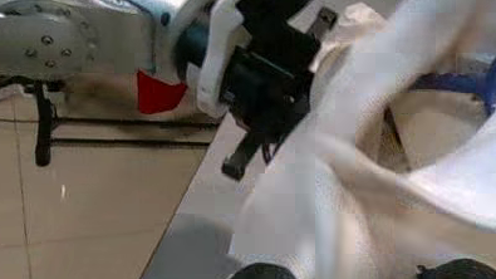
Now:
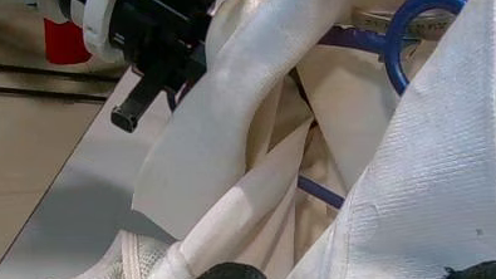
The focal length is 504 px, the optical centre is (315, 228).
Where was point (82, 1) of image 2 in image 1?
[198, 66]
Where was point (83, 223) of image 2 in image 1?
[197, 268]
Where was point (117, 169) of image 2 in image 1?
[223, 214]
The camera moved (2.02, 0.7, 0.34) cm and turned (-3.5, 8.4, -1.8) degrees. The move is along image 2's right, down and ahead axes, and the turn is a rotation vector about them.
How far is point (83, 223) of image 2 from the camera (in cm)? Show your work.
In image 1: (197, 268)
Lens distortion: small
Without the rotation = (197, 268) rotated by (3.5, -8.4, 1.8) degrees = (115, 233)
Shift in x = 115 − 83 = 32 px
Pixels from centre = 115 − 315 = -200 px
Depth = (focal length × move right − pixels from centre × move ahead) ÷ shift = (504 × 2.02 − (-200) × 0.34) ÷ 32 = (1018.08 − (-68)) ÷ 32 = 1086.08 ÷ 32 = 33.9 cm
